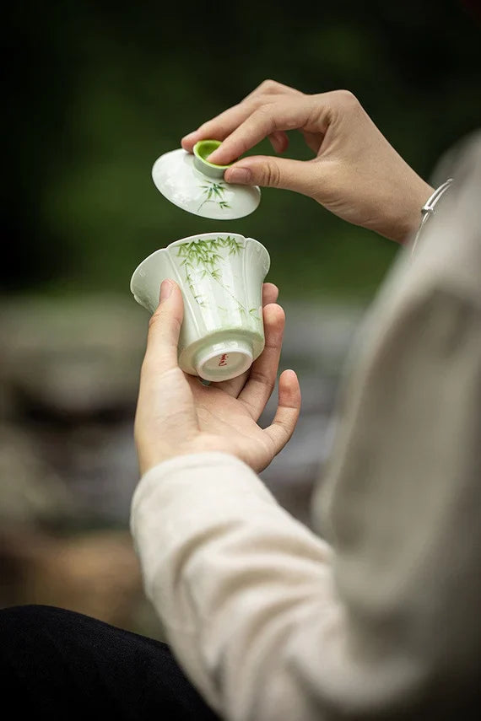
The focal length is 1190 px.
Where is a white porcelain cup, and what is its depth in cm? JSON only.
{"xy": [211, 300], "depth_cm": 74.0}
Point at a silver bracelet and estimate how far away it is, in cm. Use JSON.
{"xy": [430, 208], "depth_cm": 80.4}
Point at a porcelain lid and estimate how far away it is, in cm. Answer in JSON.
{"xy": [202, 184], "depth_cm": 78.5}
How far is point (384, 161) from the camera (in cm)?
84.5
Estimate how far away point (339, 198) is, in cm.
84.5
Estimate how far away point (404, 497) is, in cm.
49.0
